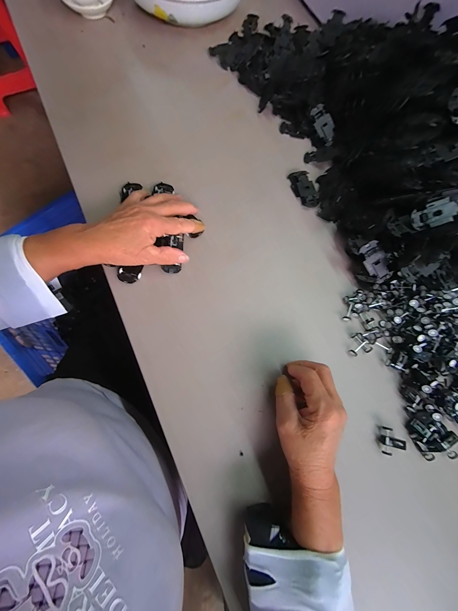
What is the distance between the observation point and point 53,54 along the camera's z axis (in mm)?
419

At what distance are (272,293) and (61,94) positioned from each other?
0.486 meters

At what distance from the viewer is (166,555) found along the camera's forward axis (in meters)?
0.216

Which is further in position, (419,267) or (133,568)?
(419,267)

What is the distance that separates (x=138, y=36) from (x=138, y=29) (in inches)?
0.88

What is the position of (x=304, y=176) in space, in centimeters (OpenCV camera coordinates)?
(12.3, -21.1, 38.6)

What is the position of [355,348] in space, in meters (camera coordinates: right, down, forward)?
(0.177, 0.060, 0.330)

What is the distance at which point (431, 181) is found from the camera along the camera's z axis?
0.312m

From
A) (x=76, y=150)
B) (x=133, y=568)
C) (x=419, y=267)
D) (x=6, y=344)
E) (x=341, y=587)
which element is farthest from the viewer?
(x=6, y=344)

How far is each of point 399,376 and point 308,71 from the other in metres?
0.507

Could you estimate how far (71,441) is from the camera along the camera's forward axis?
0.216 m

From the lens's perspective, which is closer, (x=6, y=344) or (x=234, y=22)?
(x=234, y=22)

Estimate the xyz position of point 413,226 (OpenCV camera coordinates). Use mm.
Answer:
(246, -105, 314)

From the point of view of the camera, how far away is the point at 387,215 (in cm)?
32.5

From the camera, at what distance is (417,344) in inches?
12.26

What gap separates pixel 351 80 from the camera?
37.9 centimetres

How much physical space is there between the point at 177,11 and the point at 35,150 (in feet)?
3.839

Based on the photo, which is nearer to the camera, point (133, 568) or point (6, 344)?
point (133, 568)

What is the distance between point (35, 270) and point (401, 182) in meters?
0.471

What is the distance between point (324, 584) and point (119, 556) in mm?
175

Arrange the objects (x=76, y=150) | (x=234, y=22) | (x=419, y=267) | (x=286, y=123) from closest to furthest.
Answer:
(x=419, y=267) → (x=76, y=150) → (x=286, y=123) → (x=234, y=22)

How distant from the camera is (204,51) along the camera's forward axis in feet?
1.522

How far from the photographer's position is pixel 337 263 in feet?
1.205
